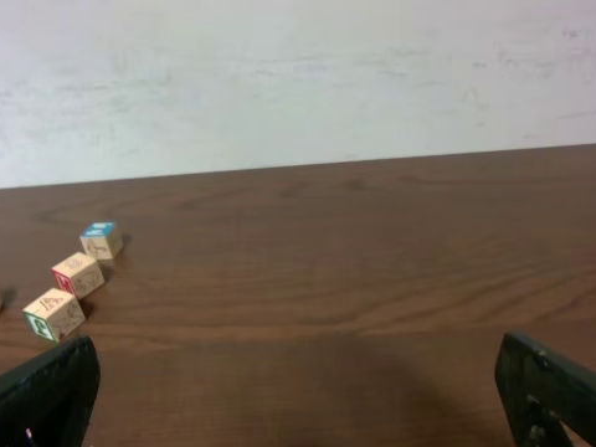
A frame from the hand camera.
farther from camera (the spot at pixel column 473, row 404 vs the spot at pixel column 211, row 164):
spot at pixel column 211, row 164
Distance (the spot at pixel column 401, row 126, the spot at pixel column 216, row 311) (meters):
0.391
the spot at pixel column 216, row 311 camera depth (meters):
0.351
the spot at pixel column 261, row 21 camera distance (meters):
0.508
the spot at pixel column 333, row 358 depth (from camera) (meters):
0.300
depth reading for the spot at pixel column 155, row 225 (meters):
0.483
